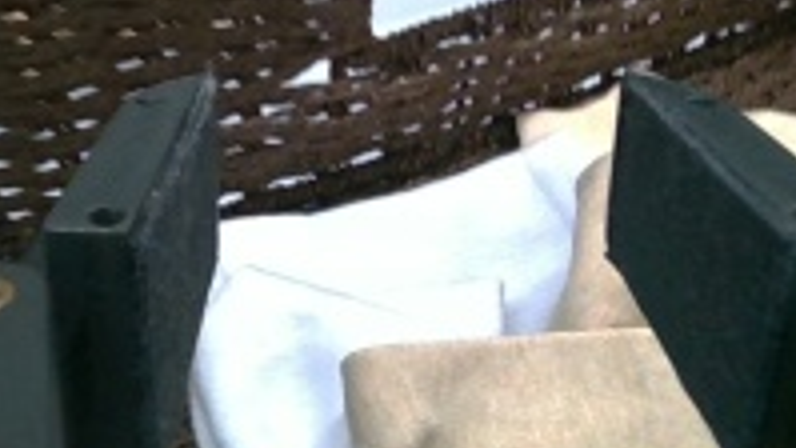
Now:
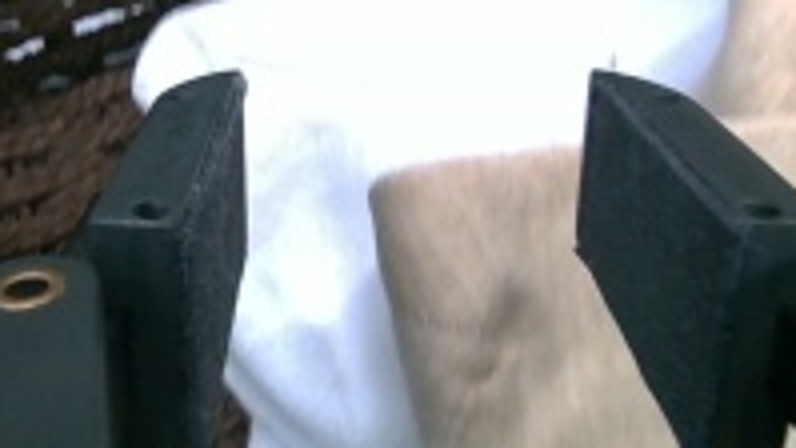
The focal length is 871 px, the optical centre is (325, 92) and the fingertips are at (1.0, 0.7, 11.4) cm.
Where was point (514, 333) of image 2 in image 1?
out of view
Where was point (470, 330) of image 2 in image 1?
out of view
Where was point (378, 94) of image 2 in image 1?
[343, 297]
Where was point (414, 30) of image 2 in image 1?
[367, 252]
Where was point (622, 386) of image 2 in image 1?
out of view
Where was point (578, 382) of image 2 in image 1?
out of view
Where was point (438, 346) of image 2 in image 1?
out of view
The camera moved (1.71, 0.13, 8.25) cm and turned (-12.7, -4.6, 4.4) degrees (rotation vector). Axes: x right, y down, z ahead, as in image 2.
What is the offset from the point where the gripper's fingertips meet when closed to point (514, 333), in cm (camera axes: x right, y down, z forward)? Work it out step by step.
Same point in image 1: out of view, so can't triangulate
Estimated depth ~ 12.1 cm
Right of the camera = (x - centre x) * depth / focal length = (514 - 325) * 12.1 / 871 = 2.6 cm
Down from the camera = (y - centre y) * depth / focal length = (333 - 92) * 12.1 / 871 = 3.3 cm
From the fingertips = (right, down, depth) - fingertips = (2.6, 3.3, 12.1) - (1.0, 0.7, 11.4) = (1.6, 2.6, 0.7) cm
Is that point where the fingertips would close? no
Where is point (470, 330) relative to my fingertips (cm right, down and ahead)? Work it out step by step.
Same point in image 1: out of view, so can't triangulate
Estimated depth ~ 12.0 cm
Right of the camera = (x - centre x) * depth / focal length = (470 - 325) * 12.0 / 871 = 2.0 cm
Down from the camera = (y - centre y) * depth / focal length = (330 - 92) * 12.0 / 871 = 3.3 cm
From the fingertips = (right, down, depth) - fingertips = (2.0, 3.3, 12.0) - (1.0, 0.7, 11.4) = (1.0, 2.6, 0.6) cm
Is that point where the fingertips would close? no
